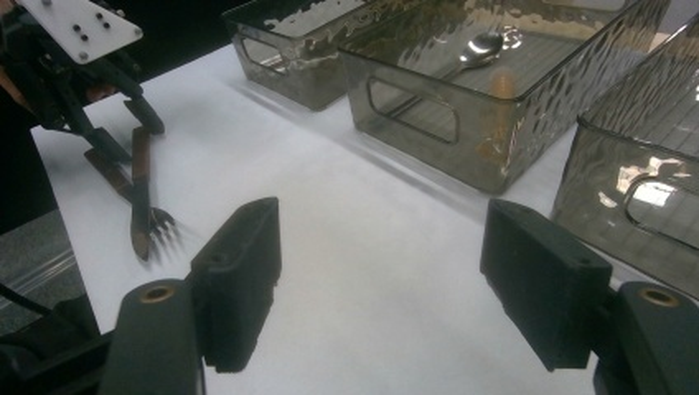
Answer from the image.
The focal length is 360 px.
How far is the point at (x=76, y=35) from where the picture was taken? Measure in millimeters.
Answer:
About 267 mm
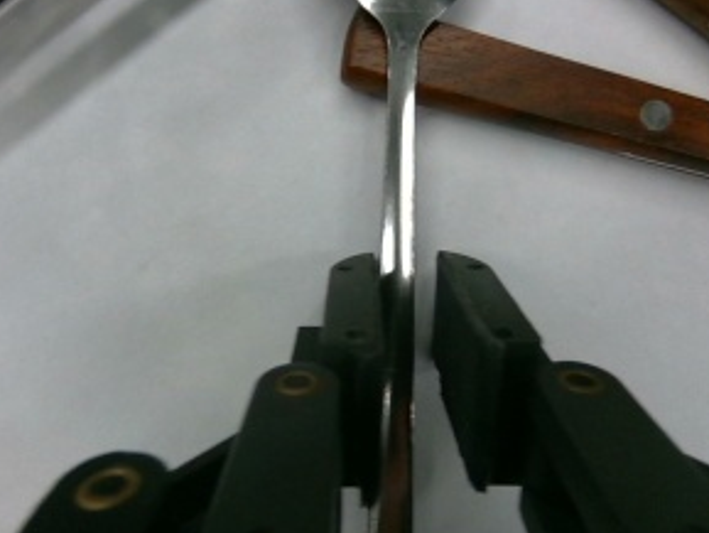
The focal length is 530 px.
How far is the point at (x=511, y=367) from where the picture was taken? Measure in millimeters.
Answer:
About 69 mm
